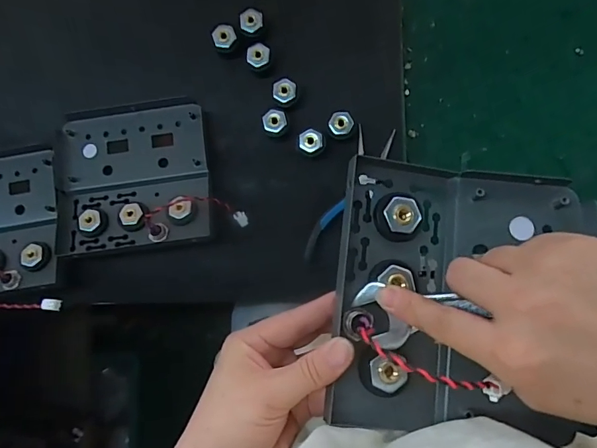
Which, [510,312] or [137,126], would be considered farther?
[137,126]

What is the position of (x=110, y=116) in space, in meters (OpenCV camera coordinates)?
(-0.197, -0.112, 0.464)

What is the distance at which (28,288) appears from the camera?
0.43 metres

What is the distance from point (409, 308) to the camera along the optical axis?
236mm

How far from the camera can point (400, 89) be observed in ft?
1.50

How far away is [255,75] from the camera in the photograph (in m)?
0.46

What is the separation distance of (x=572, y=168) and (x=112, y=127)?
1.587ft

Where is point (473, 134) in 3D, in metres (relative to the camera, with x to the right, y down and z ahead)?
(0.182, -0.092, 0.458)

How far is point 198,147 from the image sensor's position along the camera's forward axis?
450 mm

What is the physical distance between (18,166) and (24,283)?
5.03 inches

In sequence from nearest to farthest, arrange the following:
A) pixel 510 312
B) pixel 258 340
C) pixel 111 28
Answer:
pixel 510 312 → pixel 258 340 → pixel 111 28

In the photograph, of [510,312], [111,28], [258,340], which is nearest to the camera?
[510,312]

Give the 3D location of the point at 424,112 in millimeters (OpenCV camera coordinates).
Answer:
(132, -116, 461)

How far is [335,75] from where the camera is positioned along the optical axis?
461mm

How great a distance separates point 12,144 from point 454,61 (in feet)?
1.61

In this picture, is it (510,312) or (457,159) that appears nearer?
(510,312)

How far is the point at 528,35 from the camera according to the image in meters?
0.46

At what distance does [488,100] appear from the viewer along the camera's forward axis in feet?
1.51

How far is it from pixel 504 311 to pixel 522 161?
1.039 ft

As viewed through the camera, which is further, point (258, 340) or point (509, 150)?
point (509, 150)

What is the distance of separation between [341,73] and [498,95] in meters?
0.17

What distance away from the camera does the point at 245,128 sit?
464 mm

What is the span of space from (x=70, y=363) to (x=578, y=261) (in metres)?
0.95
